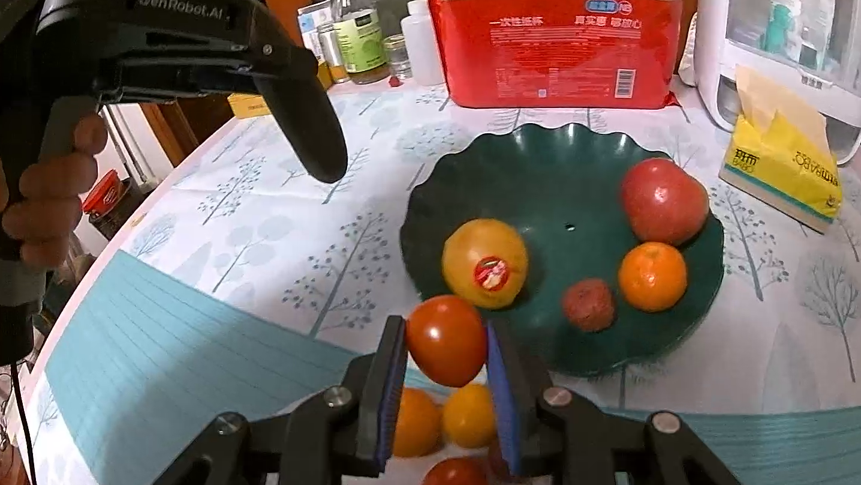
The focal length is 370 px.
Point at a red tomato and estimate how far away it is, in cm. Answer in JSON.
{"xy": [447, 340], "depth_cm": 11.0}
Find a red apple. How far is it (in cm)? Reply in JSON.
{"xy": [664, 200], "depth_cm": 20.5}
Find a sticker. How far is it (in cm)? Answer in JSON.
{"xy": [484, 262], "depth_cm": 20.6}
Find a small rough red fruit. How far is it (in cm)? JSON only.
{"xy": [589, 305], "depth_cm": 19.4}
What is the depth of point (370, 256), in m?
0.29
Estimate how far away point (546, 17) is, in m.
0.32
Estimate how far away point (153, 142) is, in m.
1.03
